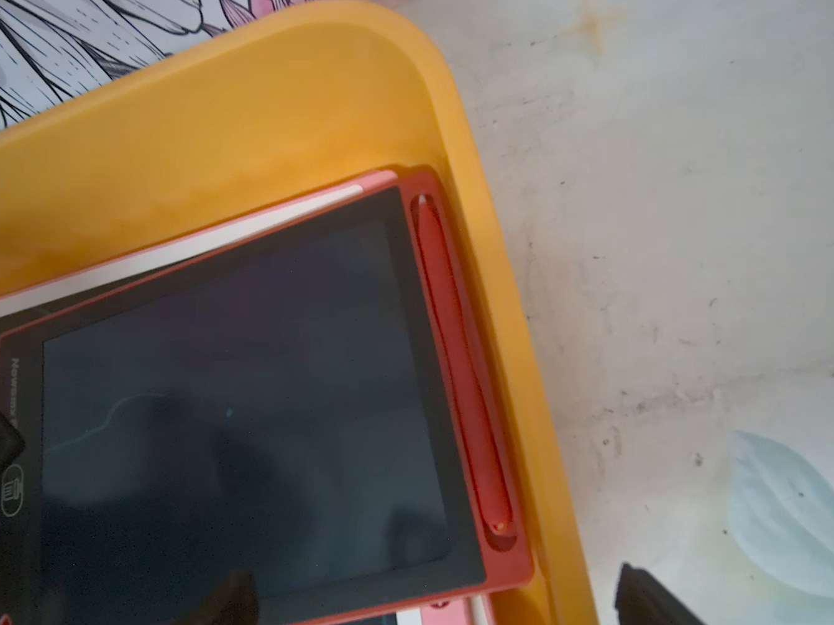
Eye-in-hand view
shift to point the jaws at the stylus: left by 0.3 cm, up by 5.1 cm
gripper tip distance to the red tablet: 10.3 cm
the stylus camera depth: 15.6 cm
